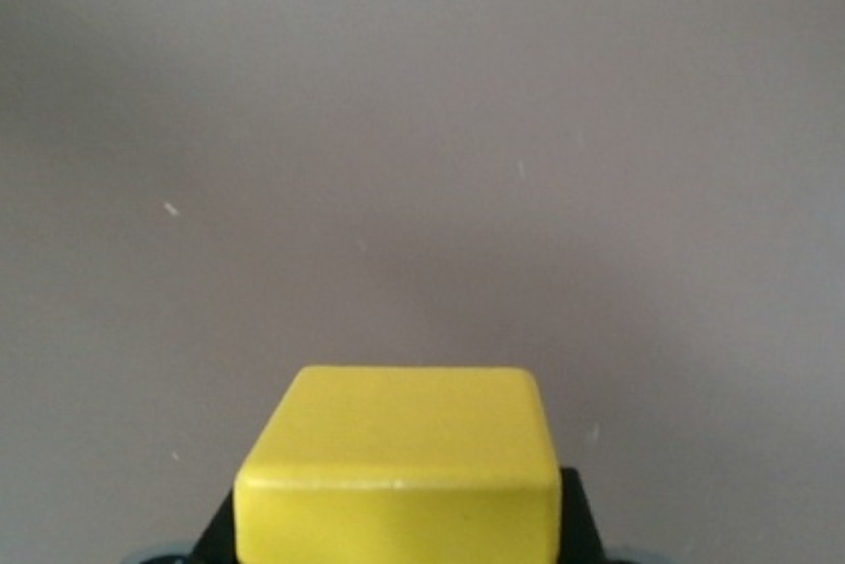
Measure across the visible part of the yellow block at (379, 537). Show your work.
True size ≈ 4.9 cm
Opposite edges: (237, 537), (556, 537)
Size in pixels = 556 - 237 = 319 px
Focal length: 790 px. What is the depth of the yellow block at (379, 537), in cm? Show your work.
Distance = focal length · true size / size in pixels = 790 · 4.9 / 319 = 12.1 cm
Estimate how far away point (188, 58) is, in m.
0.412
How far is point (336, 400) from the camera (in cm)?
14.9
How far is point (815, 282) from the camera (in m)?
0.427
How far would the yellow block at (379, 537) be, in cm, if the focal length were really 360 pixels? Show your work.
Distance = focal length · true size / size in pixels = 360 · 4.9 / 319 = 5.5 cm
